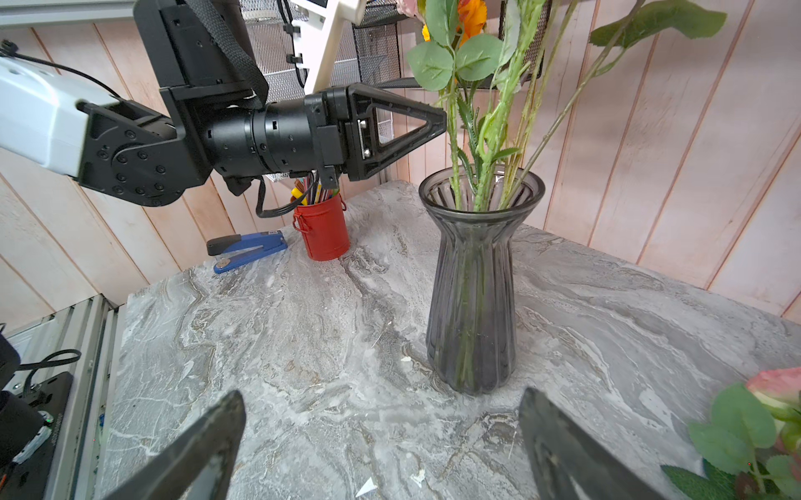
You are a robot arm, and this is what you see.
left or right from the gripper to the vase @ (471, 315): Right
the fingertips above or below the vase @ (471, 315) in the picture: Below
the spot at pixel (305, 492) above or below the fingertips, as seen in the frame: Below
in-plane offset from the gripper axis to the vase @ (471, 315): Right 8.2 centimetres and down 8.7 centimetres
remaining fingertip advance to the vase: 15.0 centimetres
